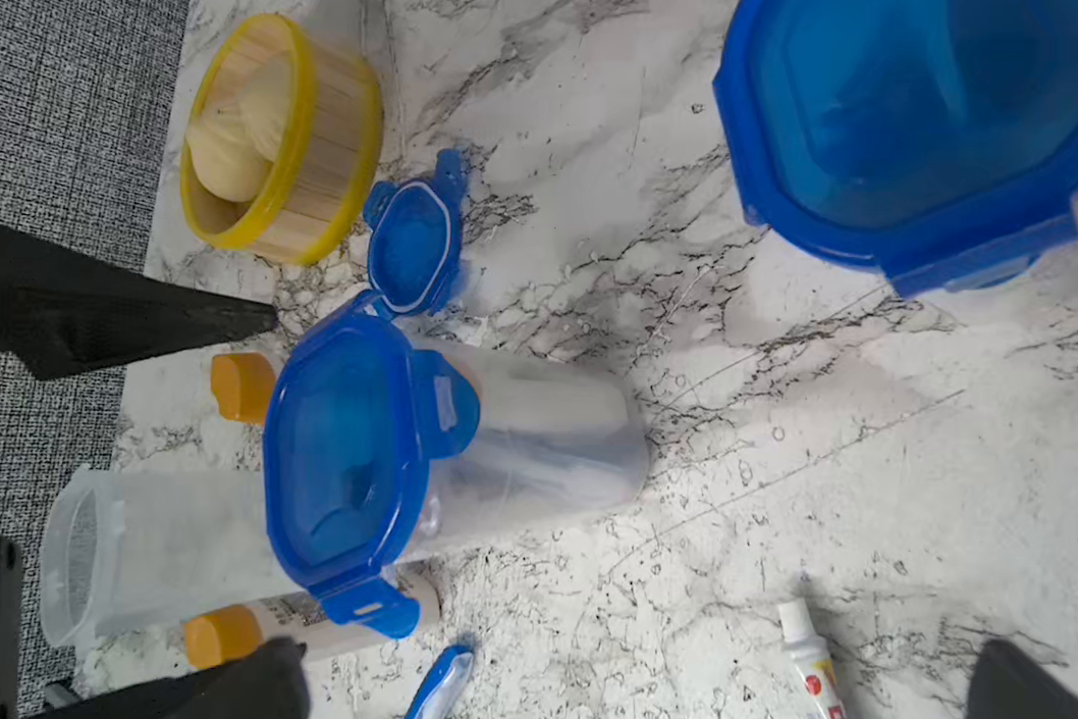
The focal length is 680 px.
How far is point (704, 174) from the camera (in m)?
0.34
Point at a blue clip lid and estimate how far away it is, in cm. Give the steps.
Location: (417, 209)
Edge pixels: (415, 178), (415, 312)
Apparent size = 312 - 178 = 134 px
True size ≈ 8.4 cm
Distance from the camera = focal length * true size / apparent size = 680 * 8.4 / 134 = 42.6 cm
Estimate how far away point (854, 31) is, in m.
0.16
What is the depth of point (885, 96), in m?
0.15
